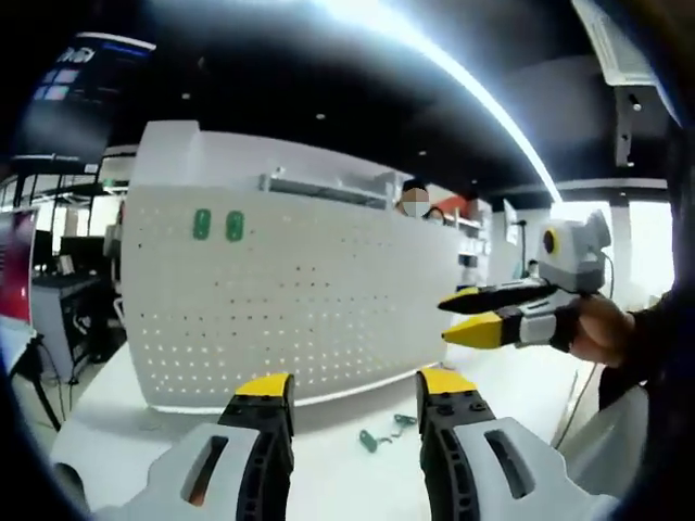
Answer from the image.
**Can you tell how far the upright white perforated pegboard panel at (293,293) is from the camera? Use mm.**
The camera is 357 mm from the upright white perforated pegboard panel at (293,293).

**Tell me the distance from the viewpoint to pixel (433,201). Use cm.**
Somewhere near 398.2 cm.

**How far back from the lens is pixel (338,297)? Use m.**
That's 0.397 m.

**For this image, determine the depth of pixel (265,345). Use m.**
About 0.336 m.

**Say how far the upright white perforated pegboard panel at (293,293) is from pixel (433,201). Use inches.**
163.5 in or so.

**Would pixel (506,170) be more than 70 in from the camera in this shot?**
Yes

